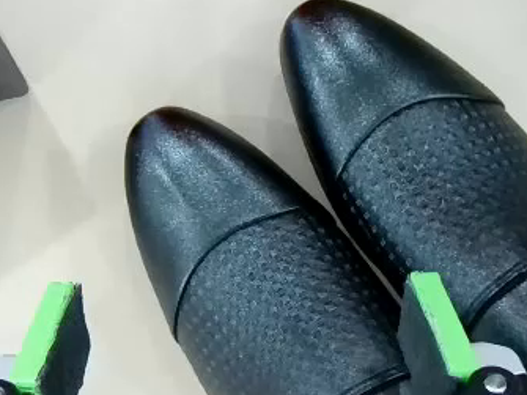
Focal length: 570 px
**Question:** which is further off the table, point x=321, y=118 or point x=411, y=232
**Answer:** It's point x=411, y=232.

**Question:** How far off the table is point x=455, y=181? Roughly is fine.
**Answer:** Its height is 59 millimeters.

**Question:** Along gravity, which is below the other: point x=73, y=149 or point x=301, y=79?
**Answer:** Point x=73, y=149 is lower.

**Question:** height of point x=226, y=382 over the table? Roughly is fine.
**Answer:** It's 47 millimeters up.

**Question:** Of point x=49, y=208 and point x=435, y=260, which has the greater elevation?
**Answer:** It's point x=435, y=260.

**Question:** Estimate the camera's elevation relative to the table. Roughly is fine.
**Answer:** It's 251 millimeters up.

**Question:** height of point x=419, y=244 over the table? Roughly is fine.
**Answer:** It's 62 millimeters up.

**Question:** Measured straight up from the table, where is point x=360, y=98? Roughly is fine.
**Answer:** Its height is 43 millimeters.

